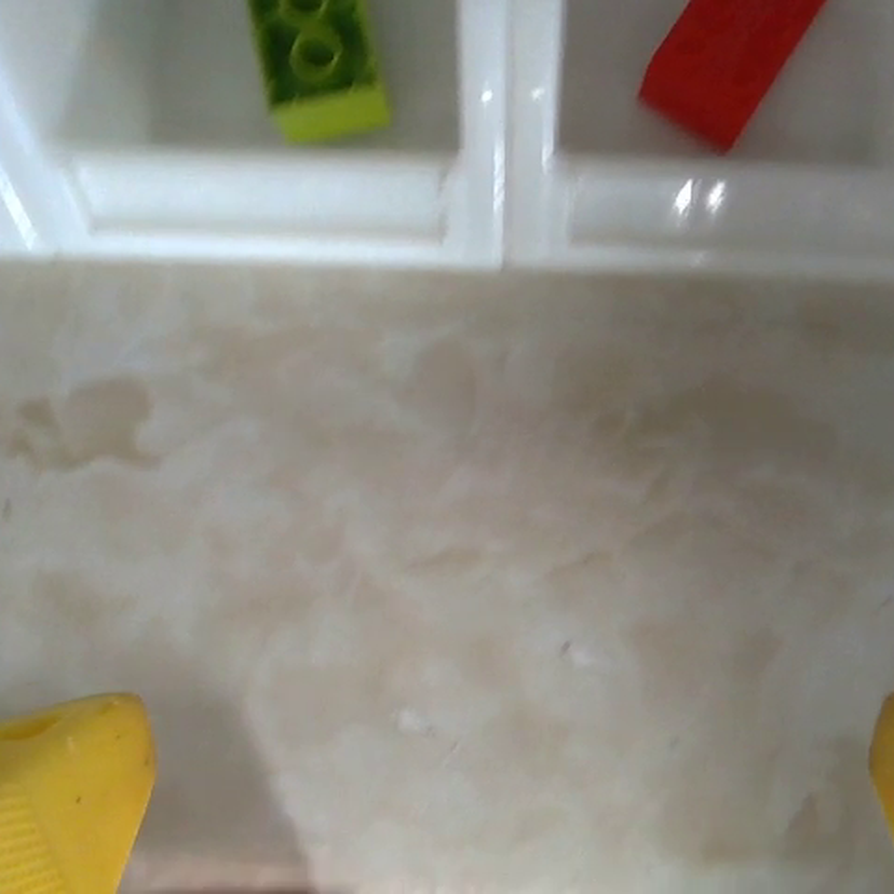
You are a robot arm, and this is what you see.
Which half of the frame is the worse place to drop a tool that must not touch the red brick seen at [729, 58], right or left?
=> Right
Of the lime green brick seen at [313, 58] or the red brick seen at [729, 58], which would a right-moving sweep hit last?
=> The red brick
